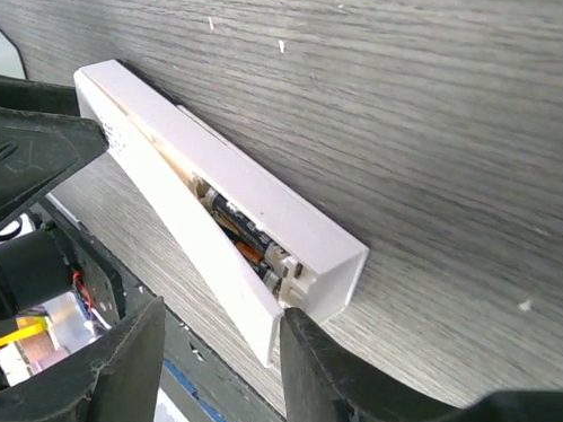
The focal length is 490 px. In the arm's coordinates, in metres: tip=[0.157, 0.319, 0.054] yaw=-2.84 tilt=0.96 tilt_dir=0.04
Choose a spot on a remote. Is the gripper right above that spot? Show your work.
Remote: at (202, 157)
Going straight down, the gripper lands at: (242, 304)
Gap right in the image ≈ -0.044 m
Gap up in the image ≈ 0.028 m
Image right, in the arm's axes = (cos(yaw), sin(yaw)) = (cos(-2.84), sin(-2.84)) = (-0.955, -0.297)
Image up, in the arm's axes = (-sin(yaw), cos(yaw)) = (0.297, -0.955)
Move = gap right * image right + gap up * image up = -0.044 * (-0.955, -0.297) + 0.028 * (0.297, -0.955) = (0.050, -0.014) m
New position = tip + move = (0.157, 0.319) + (0.050, -0.014) = (0.207, 0.305) m
Distance to move = sqrt(0.050^2 + (-0.014)^2) = 0.052 m
Lined up (within 0.02 m)? 0.052 >= 0.02, so no
